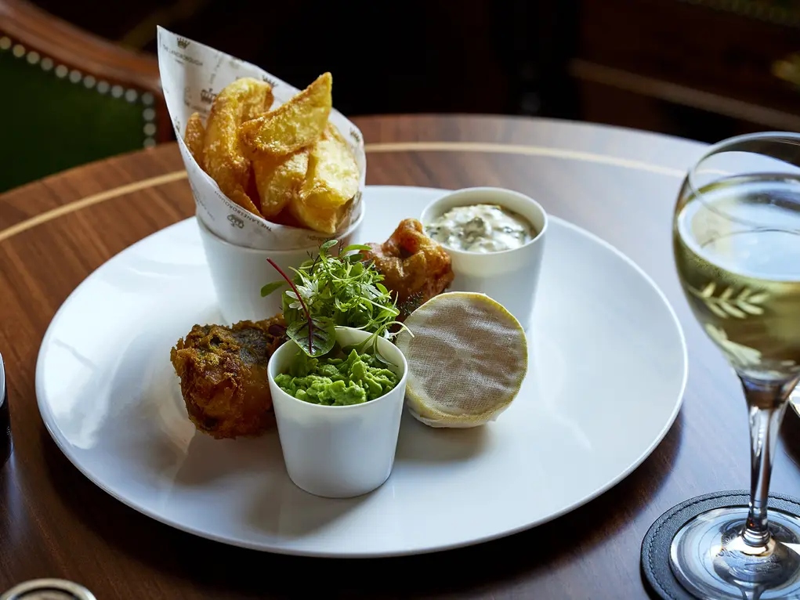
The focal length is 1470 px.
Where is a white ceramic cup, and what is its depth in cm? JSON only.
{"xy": [339, 429], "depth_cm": 62.3}
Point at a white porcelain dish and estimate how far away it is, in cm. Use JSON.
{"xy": [434, 471], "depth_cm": 65.4}
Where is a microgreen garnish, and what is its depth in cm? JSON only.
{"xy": [334, 299], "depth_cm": 67.1}
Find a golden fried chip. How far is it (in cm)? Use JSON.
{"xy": [227, 136], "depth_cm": 72.7}
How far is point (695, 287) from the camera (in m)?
0.545
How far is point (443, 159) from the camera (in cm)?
91.7
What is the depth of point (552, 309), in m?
0.774
